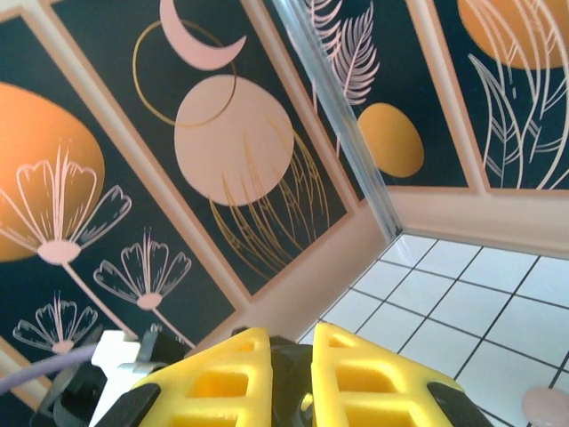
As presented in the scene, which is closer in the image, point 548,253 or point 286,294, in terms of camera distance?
point 548,253

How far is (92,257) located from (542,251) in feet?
2.554

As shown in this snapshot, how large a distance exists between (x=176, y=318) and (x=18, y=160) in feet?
1.214

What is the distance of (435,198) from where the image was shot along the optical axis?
766mm

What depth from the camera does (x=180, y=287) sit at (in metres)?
0.669

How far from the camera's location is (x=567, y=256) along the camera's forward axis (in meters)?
0.576

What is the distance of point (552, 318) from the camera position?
19.78 inches

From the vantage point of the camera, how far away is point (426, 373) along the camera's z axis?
2.58 inches

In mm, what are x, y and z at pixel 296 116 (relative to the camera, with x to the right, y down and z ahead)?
(27, -217, 761)

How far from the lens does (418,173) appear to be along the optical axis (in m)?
0.759

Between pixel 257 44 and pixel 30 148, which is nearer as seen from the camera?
pixel 30 148

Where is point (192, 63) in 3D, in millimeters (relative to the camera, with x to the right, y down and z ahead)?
(-168, -281, 640)

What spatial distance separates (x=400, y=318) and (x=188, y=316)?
15.78 inches

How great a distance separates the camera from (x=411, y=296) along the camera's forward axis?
0.674 metres

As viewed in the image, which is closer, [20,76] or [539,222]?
[20,76]

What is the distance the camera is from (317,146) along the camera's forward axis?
79.7cm

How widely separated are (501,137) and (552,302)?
267 millimetres
